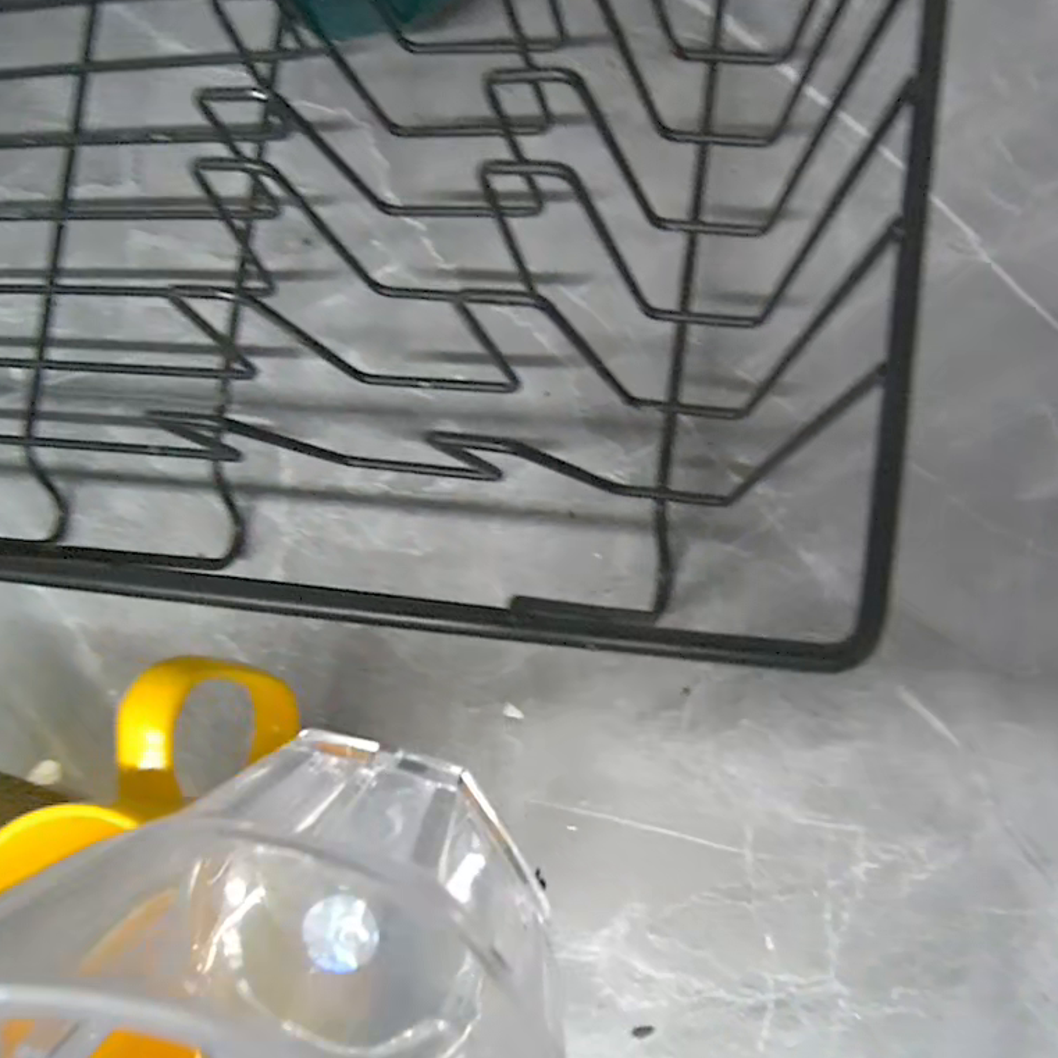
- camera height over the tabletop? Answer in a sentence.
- The camera is at 0.283m.
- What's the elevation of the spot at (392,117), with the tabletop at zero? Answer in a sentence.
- Its height is 0.000m.
